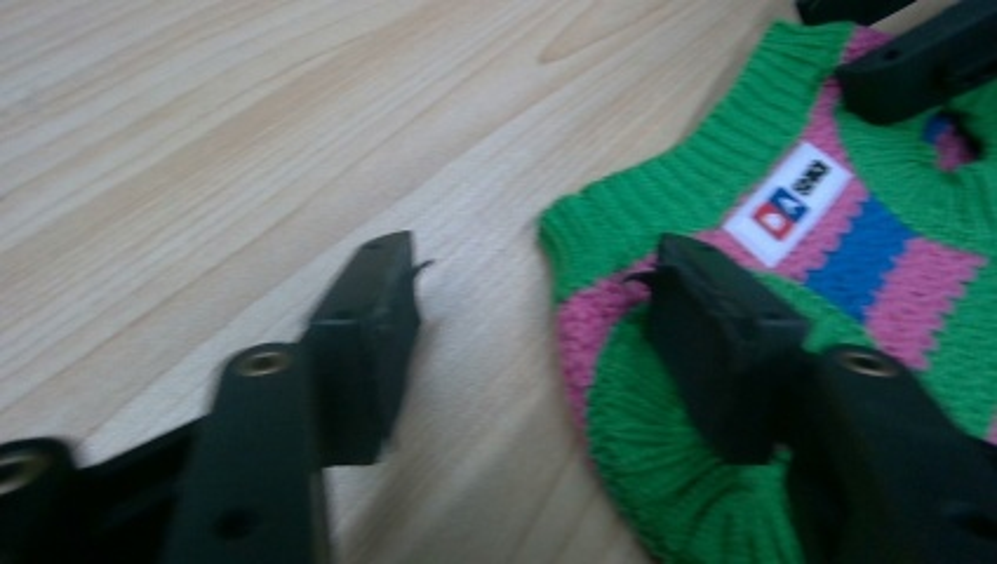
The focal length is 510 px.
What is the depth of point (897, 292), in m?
0.104
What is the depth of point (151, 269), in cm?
11.0
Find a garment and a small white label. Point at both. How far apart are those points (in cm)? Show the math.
Garment: at (887, 273), depth ≈ 10.4 cm
Small white label: at (774, 219), depth ≈ 10.5 cm
Difference across the image ≈ 2.5 cm
Depth difference = 10.5 - 10.4 = 0.1 cm
Total distance = √(difference across the image² + depth difference²) = √(2.5² + 0.1²) = 2.5 cm
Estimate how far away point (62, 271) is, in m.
0.108
